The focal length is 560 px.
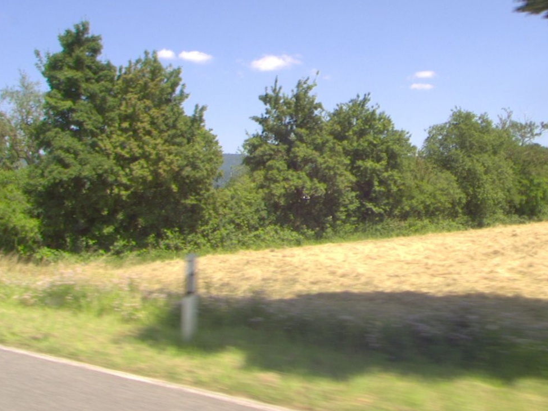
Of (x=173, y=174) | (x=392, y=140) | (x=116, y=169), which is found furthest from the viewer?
(x=392, y=140)

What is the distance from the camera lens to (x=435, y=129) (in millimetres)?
55265

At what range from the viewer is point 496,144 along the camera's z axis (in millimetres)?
53506

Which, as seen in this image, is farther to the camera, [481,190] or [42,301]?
[481,190]

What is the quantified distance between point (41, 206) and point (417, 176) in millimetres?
32137

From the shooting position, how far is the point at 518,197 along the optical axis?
194ft

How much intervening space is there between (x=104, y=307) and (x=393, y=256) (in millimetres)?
20613

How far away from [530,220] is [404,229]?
26530 millimetres

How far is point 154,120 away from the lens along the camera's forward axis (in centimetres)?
2834

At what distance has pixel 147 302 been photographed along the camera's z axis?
386 inches

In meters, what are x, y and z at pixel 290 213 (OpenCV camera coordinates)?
(1.21, 0.51, 37.89)

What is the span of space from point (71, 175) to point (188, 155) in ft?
22.3

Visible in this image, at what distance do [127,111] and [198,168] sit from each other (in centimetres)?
530

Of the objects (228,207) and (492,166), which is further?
(492,166)

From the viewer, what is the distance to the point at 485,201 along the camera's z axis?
51.2 m

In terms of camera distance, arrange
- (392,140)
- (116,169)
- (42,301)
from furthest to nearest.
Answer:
(392,140) > (116,169) > (42,301)

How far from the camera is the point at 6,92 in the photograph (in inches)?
1220

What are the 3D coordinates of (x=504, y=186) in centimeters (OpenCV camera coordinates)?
(2399, -191, 5571)

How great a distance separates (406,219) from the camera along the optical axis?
46801 mm

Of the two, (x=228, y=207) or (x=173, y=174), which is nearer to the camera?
(x=173, y=174)

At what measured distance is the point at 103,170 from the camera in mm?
25411

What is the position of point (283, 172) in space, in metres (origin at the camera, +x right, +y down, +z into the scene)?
(0.71, -2.08, 36.33)

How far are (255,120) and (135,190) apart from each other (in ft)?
47.9
